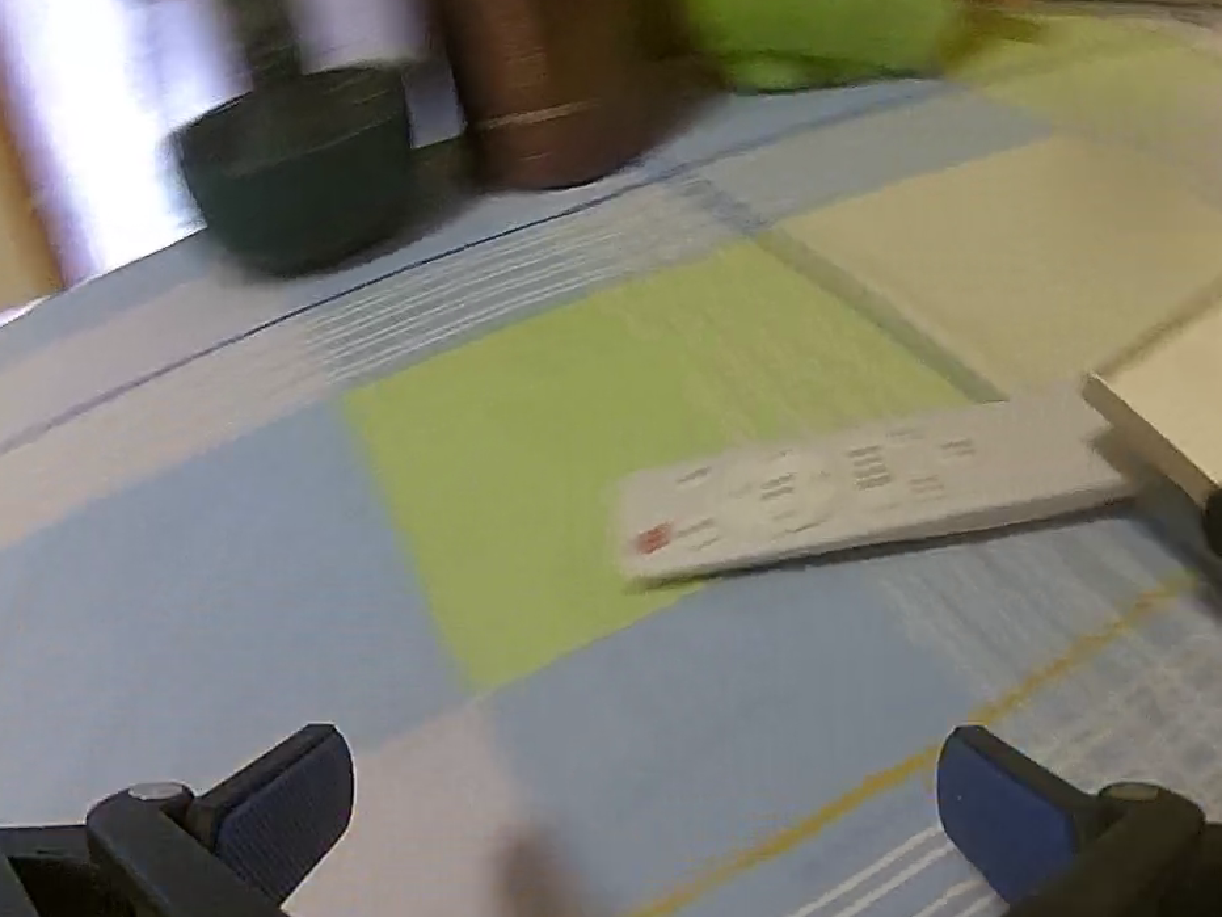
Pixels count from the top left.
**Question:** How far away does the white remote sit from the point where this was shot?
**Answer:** around 240 mm

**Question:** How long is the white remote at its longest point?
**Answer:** around 129 mm

